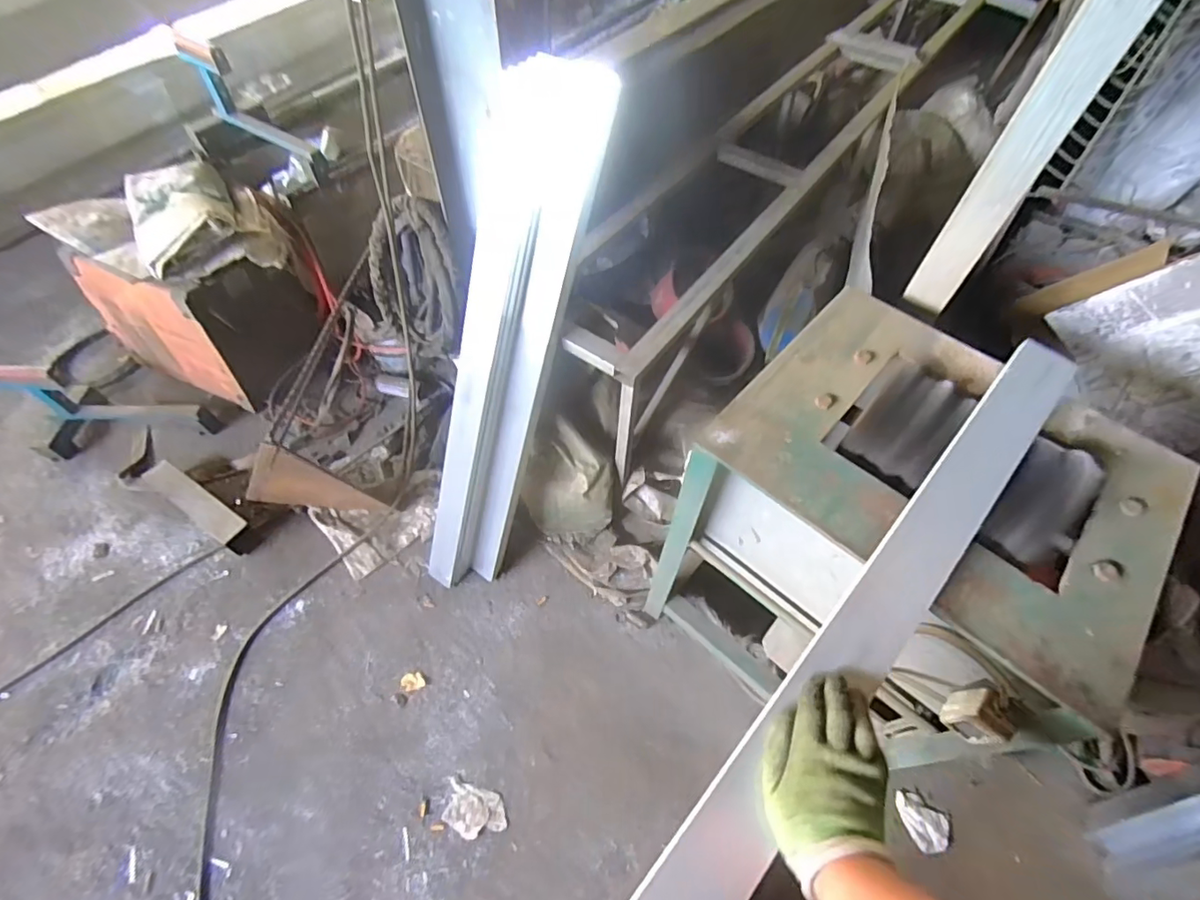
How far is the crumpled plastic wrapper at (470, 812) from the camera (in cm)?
117.7
